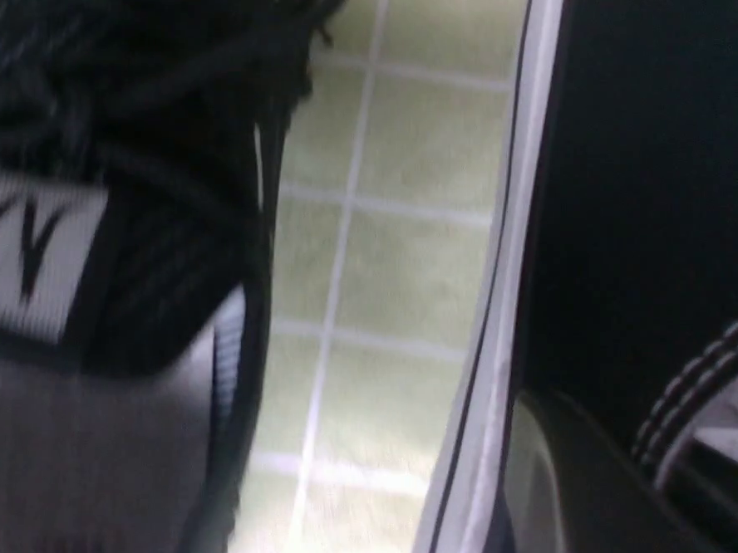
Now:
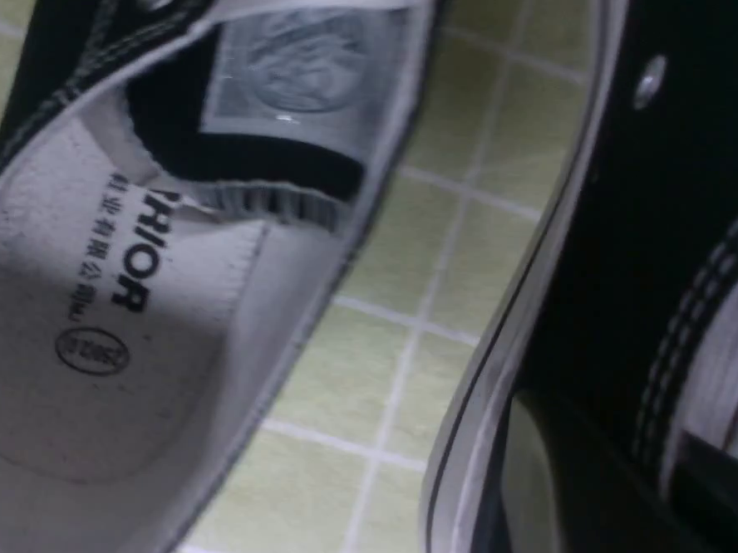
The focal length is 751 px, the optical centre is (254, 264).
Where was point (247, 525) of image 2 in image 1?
out of view
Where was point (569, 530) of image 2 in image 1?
on the gripper
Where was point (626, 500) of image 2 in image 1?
on the gripper
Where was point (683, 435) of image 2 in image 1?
on the gripper
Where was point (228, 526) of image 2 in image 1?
out of view
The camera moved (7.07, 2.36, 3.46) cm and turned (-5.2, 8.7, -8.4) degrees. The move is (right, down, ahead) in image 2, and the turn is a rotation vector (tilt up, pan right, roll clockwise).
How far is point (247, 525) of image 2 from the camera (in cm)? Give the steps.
Match in image 1: out of view, so can't triangulate
Estimated depth ~ 21.2 cm
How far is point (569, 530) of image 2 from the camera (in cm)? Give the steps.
Match in image 1: it moves with the camera, so can't triangulate
Estimated depth ~ 7.3 cm
